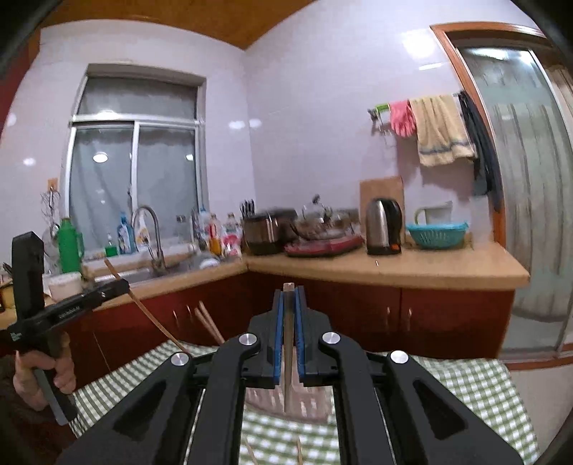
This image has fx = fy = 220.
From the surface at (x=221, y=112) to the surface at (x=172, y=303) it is 157.0 centimeters.
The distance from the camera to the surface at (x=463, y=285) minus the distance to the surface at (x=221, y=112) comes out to -113.9 centimeters.
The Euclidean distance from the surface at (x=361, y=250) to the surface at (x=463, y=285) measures 58.3 centimeters.
